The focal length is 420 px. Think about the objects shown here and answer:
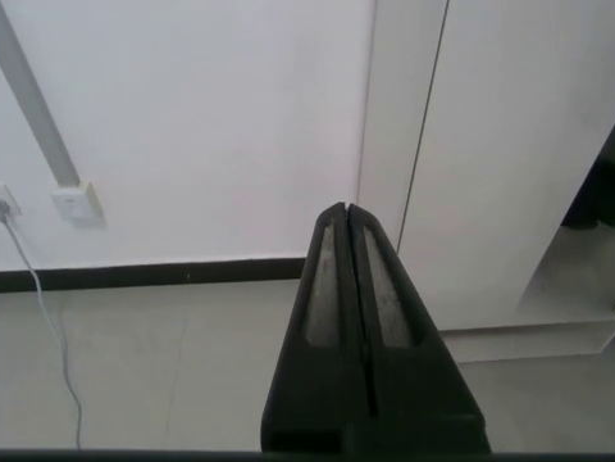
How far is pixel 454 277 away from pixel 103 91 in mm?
608

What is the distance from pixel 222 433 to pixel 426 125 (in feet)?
1.975

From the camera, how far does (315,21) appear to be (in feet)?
2.019

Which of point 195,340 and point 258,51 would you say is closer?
point 258,51

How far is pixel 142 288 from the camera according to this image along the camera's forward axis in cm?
91.0

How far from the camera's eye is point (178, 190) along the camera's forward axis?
77.6cm

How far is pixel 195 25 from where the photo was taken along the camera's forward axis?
1.988 feet

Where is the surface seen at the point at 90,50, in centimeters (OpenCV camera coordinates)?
(-31.6, -26.2, 61.4)

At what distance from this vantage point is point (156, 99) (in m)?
0.667

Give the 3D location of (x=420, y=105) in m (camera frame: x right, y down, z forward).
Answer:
(0.116, -0.128, 0.431)

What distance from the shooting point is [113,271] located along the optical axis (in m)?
0.877

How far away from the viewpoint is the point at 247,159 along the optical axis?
0.750m

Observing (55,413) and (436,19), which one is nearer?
(436,19)

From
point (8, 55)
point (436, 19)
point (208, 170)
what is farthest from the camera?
point (208, 170)

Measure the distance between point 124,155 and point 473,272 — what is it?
0.601m

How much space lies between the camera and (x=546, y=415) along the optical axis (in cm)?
76.4

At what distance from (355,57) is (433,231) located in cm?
30.1

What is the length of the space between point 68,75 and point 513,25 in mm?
602

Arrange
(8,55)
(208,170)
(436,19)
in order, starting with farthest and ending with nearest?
1. (208,170)
2. (8,55)
3. (436,19)

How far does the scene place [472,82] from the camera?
0.422 m

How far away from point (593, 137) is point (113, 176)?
2.382ft

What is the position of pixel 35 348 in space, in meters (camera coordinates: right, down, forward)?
(-0.531, 0.228, 0.816)

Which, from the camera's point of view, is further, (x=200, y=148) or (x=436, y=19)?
(x=200, y=148)
